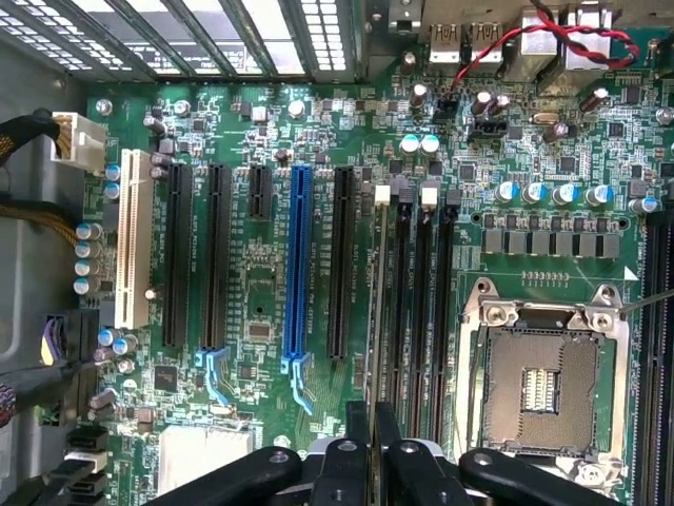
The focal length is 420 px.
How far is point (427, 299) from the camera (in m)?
0.197
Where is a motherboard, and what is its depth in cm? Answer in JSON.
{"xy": [262, 138], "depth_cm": 20.6}
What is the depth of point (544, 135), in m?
0.192
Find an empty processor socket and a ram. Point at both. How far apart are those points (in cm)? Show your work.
Empty processor socket: at (542, 385), depth: about 19.3 cm
Ram: at (372, 317), depth: about 20.0 cm
Difference across the image: about 8.6 cm
Depth difference = 20.0 - 19.3 = 0.7 cm
Straight-line distance = sqrt(difference across the image^2 + depth difference^2) = sqrt(8.6^2 + 0.7^2) = 8.6 cm
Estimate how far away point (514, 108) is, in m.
0.195
